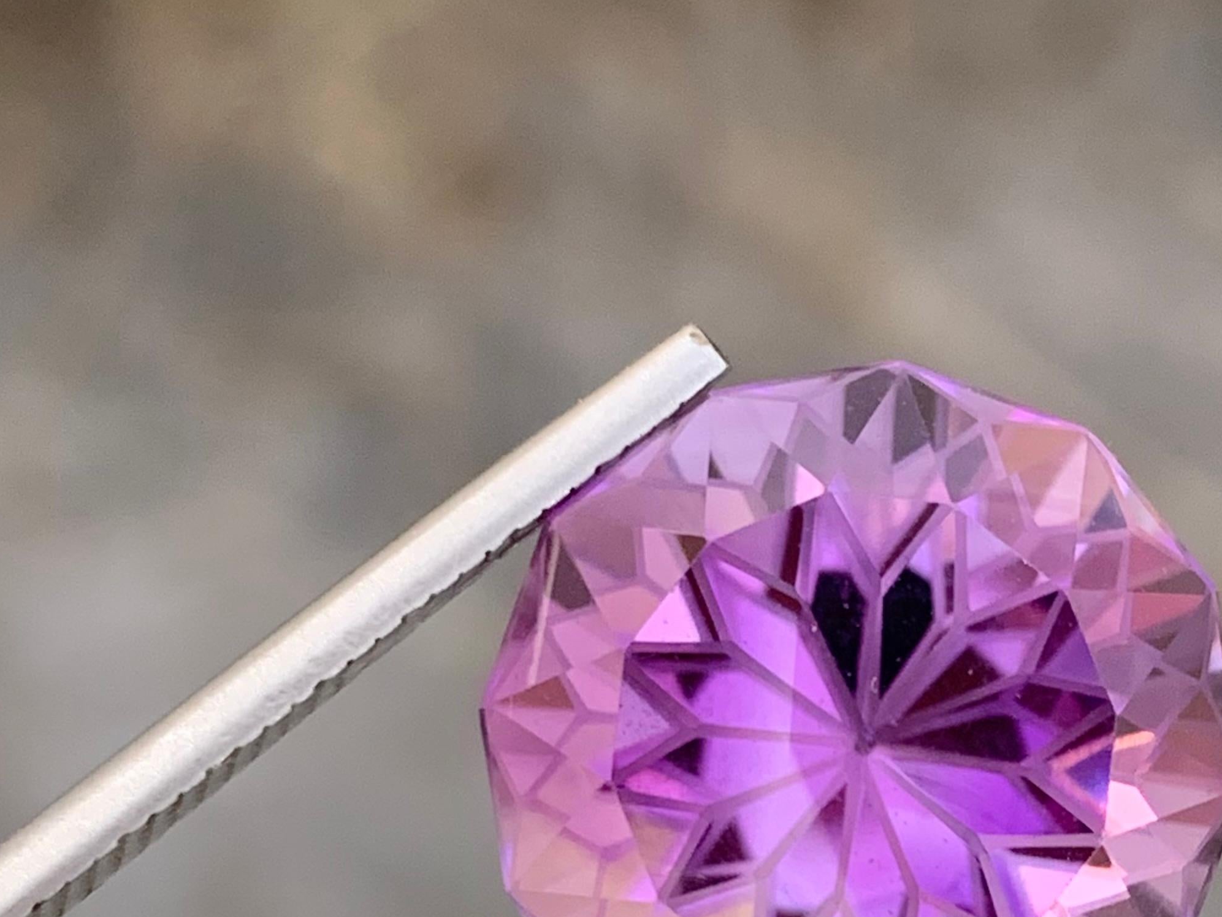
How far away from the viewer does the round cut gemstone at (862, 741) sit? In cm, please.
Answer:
5.7
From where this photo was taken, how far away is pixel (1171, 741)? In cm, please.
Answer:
5.9
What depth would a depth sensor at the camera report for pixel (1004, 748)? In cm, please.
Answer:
5.7
